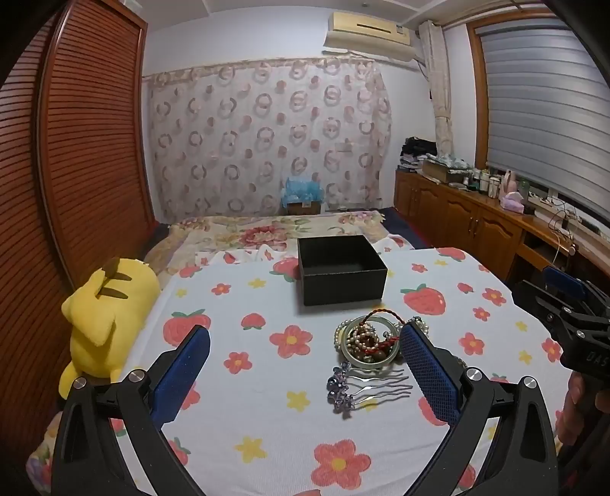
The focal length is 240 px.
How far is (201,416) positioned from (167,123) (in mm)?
2355

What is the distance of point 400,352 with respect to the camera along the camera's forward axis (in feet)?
0.86

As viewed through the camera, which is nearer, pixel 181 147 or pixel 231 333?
pixel 231 333

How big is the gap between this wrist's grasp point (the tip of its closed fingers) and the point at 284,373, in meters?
0.16

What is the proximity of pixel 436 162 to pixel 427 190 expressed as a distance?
284mm

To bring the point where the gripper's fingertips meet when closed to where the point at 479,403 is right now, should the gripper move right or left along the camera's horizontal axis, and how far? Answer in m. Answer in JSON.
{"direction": "right", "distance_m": 0.054}

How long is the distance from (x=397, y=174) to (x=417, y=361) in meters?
2.49

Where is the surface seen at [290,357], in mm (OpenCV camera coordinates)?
(-17, 121, 273)

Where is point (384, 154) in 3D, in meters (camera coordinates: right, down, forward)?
(0.802, -1.056, 2.095)

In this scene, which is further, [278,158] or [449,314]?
[278,158]

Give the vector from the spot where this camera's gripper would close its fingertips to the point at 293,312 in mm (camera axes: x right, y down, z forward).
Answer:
(-16, 45, 215)

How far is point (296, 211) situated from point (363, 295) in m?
1.75

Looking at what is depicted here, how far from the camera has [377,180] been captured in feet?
7.22

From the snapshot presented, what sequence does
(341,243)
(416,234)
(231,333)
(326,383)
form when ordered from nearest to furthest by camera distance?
(326,383) → (231,333) → (341,243) → (416,234)

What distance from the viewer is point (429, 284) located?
393 millimetres

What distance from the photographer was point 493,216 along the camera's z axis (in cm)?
108.9

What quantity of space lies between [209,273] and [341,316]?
0.27 metres

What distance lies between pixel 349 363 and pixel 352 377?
0.02 meters

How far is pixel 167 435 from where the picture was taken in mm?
163

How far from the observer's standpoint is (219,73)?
152.1cm

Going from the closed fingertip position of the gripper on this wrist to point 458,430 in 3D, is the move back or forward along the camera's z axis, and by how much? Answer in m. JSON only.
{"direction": "back", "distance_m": 0.091}

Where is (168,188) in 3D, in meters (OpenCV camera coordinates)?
(-1.344, -0.697, 1.955)

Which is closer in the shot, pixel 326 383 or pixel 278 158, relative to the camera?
pixel 326 383

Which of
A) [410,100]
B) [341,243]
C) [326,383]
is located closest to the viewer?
[326,383]

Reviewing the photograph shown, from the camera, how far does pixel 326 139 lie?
6.554ft

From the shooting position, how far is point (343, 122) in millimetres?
1919

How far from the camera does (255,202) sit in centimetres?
218.3
